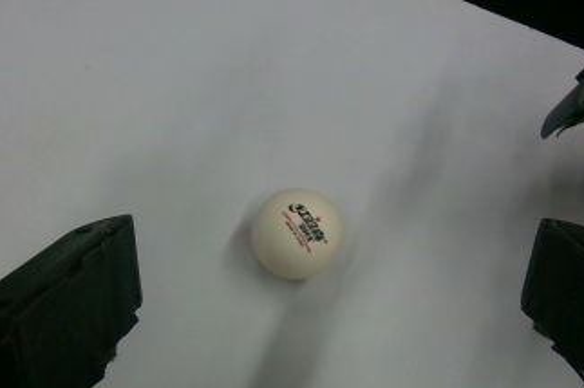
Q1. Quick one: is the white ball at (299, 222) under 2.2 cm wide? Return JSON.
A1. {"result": false}

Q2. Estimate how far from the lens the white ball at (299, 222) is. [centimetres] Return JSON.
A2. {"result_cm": 15.5}

